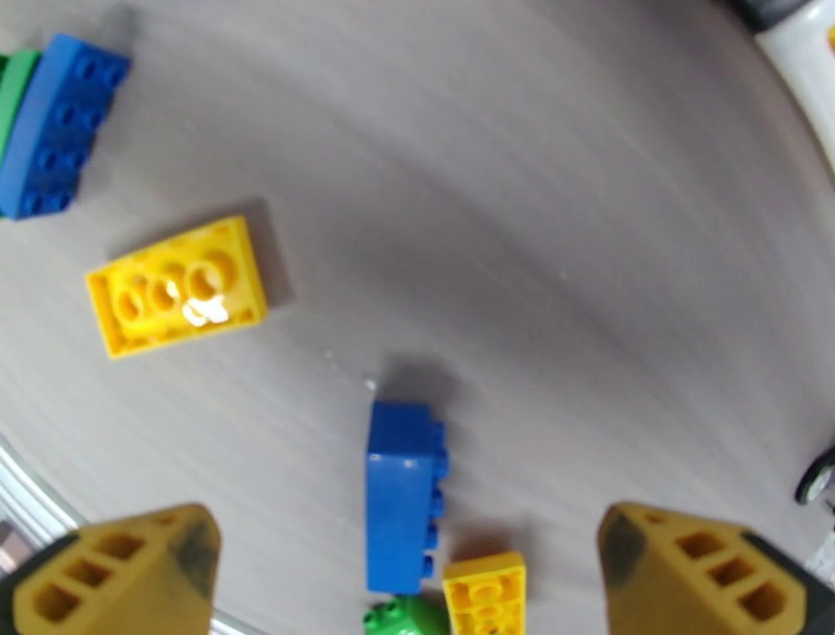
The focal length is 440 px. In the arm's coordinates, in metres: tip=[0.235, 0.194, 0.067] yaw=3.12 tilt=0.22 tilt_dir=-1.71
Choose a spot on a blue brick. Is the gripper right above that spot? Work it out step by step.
Blue brick: pixel (403, 490)
Spot straight below the gripper: (420, 473)
Error right in the picture ≈ -0.005 m
Error up in the picture ≈ -0.006 m
Picture right, in the arm's axes = (cos(yaw), sin(yaw)) = (cos(3.12), sin(3.12)) = (-1.000, 0.022)
Picture up, in the arm's axes = (-sin(yaw), cos(yaw)) = (-0.022, -1.000)
Move = error right × picture right + error up × picture up = -0.005 × (-1.000, 0.022) + (-0.006) × (-0.022, -1.000) = (0.005, 0.006) m
Target = tip + move = (0.235, 0.194) + (0.005, 0.006) = (0.240, 0.200) m
Length of the move = √(0.005² + 0.006²) = 0.008 m
Lined up (within 0.02 m)? 0.008 < 0.02, so yes
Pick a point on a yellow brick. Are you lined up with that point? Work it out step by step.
Yellow brick: pixel (175, 284)
Spot straight below the gripper: (420, 473)
Error right in the picture ≈ -0.074 m
Error up in the picture ≈ 0.050 m
Picture right, in the arm's axes = (cos(yaw), sin(yaw)) = (cos(3.12), sin(3.12)) = (-1.000, 0.022)
Picture up, in the arm's axes = (-sin(yaw), cos(yaw)) = (-0.022, -1.000)
Move = error right × picture right + error up × picture up = -0.074 × (-1.000, 0.022) + 0.050 × (-0.022, -1.000) = (0.073, -0.052) m
Target = tip + move = (0.235, 0.194) + (0.073, -0.052) = (0.308, 0.142) m
Length of the move = √(0.073² + (-0.052)²) = 0.090 m
Lined up (within 0.02 m)? 0.090 ≥ 0.02, so no
